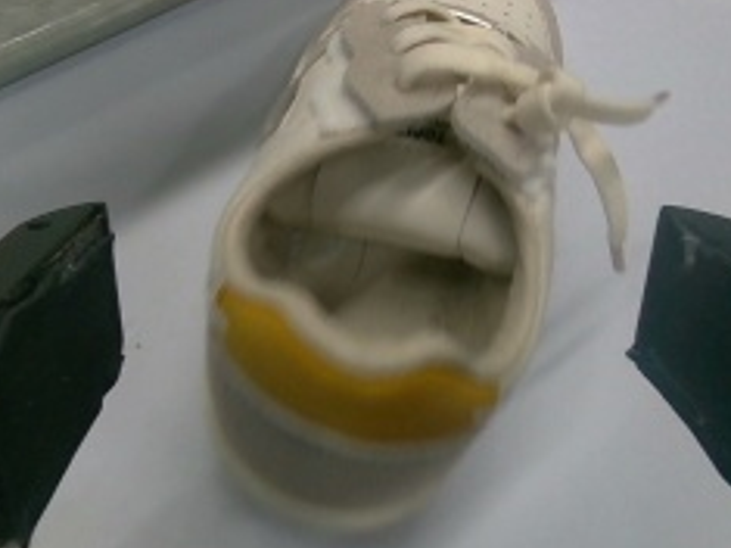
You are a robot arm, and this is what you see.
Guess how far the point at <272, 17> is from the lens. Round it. About 22 centimetres
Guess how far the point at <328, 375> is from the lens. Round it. About 10 centimetres
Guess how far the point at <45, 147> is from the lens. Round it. About 19 centimetres
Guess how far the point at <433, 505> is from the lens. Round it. About 16 centimetres
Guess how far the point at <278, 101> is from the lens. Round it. About 20 centimetres
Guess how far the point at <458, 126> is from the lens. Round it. About 12 centimetres
